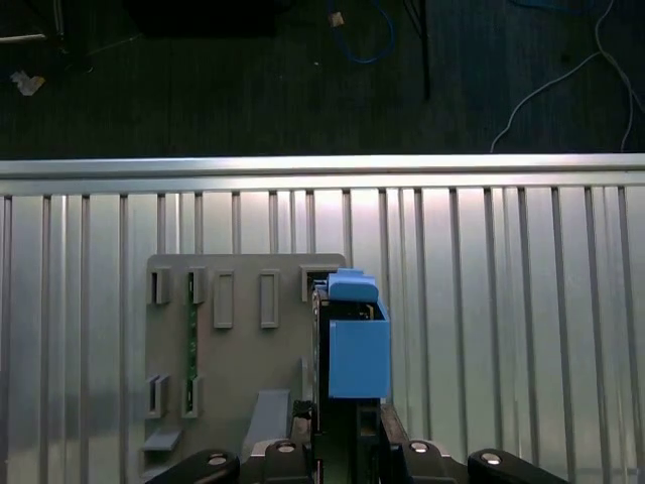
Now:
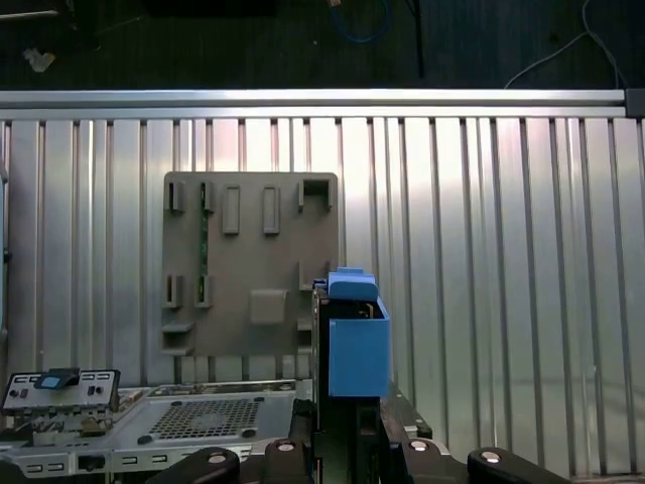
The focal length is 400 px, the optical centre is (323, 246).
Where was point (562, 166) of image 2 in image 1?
[600, 241]
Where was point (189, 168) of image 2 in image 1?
[177, 250]
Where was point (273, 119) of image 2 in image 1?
[272, 191]
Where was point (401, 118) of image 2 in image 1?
[418, 188]
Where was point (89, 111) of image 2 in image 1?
[63, 183]
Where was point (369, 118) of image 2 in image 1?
[381, 189]
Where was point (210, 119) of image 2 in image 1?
[199, 192]
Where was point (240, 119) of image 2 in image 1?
[234, 192]
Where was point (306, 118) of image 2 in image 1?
[310, 190]
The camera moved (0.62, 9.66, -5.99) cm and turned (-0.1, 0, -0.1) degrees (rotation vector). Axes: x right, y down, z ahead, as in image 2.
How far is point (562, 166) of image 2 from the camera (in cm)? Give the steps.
Same point in image 1: (600, 241)
Lens distortion: small
Without the rotation = (600, 241) rotated by (0.1, 0, 0.1) degrees = (600, 241)
Shift in y = 241 - 166 = 75 px
Pixels from centre = 241 - 246 = -5 px
Depth = (focal length * move down - pixels from centre * move ahead) / shift = (400 * 9.66 - (-5) * (-5.99)) / 75 = (3864 - 29.95) / 75 = 3834.05 / 75 = 51.1 cm
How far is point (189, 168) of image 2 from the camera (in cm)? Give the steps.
Same point in image 1: (177, 250)
Lens distortion: small
Without the rotation = (177, 250) rotated by (0.1, 0, 0.1) degrees = (177, 249)
Shift in y = 249 - 168 = 81 px
Pixels from centre = 249 - 246 = 3 px
Depth = (focal length * move down - pixels from centre * move ahead) / shift = (400 * 9.66 - 3 * (-5.99)) / 81 = (3864 - (-17.97)) / 81 = 3881.97 / 81 = 47.9 cm
